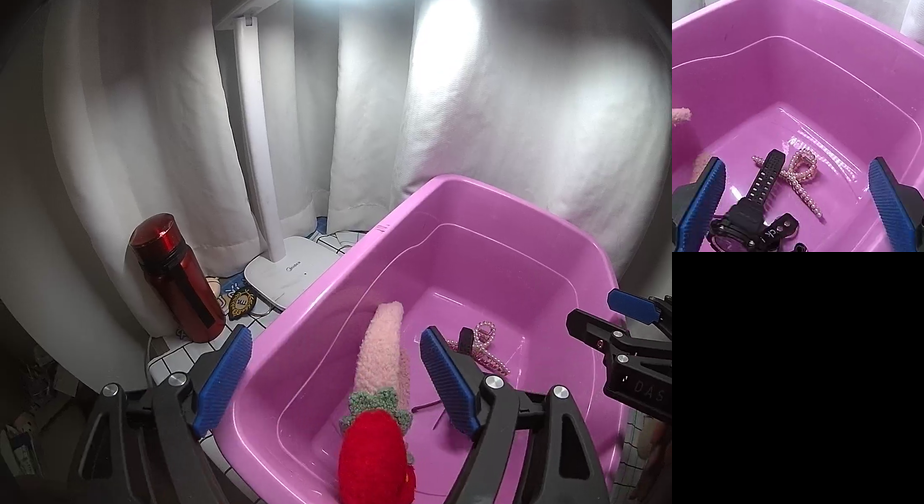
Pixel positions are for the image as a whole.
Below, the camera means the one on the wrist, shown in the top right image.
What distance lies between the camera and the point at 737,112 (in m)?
0.35

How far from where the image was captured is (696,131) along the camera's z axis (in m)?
0.31

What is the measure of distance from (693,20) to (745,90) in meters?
0.13

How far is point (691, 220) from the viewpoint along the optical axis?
7.9 centimetres

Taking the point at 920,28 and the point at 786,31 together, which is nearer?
the point at 920,28

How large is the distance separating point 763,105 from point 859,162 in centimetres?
16.0

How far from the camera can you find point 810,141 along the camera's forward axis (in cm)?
35.6

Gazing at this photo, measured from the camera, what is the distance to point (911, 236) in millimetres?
72

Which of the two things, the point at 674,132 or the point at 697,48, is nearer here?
the point at 697,48

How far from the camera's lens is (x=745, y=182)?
322 mm

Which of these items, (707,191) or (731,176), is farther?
(731,176)

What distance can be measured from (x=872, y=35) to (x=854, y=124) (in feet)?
0.38

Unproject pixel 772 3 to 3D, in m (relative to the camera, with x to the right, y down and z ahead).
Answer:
(-0.029, -0.138, 0.265)

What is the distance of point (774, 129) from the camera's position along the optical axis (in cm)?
36.9

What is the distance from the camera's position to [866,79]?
0.25 metres

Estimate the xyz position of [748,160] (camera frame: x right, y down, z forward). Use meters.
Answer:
(-0.066, 0.047, 0.340)
